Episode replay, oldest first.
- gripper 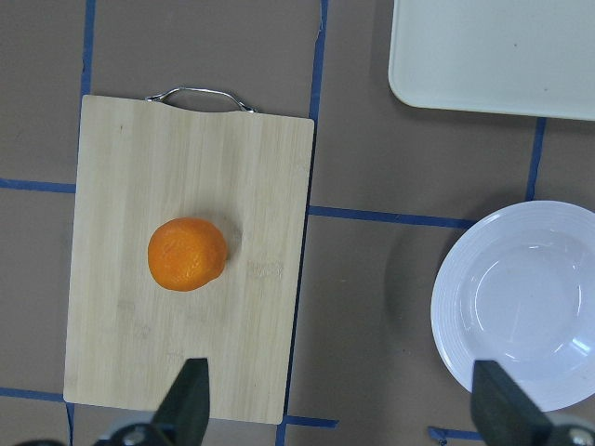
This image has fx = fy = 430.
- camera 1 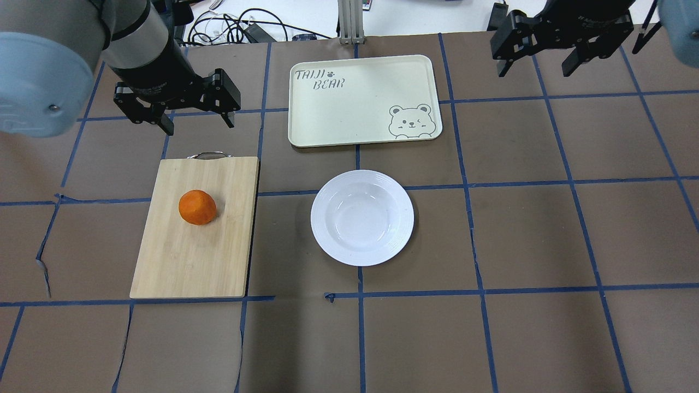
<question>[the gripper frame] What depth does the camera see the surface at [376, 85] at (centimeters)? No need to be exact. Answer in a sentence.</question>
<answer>From where the picture was taken, the surface at [376, 85] is about 45 cm away.</answer>
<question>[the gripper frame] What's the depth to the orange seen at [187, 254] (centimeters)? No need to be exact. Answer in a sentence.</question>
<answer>The camera depth at the orange seen at [187, 254] is 41 cm.</answer>
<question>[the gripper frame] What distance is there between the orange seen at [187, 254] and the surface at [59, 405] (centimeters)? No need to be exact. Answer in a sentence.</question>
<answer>The vector from the orange seen at [187, 254] to the surface at [59, 405] has a length of 26 cm.</answer>
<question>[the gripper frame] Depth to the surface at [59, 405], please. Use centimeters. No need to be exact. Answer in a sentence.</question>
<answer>The distance from the camera to the surface at [59, 405] comes out to 49 cm.</answer>
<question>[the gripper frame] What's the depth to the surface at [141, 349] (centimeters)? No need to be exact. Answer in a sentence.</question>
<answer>The surface at [141, 349] sits 47 cm from the camera.</answer>
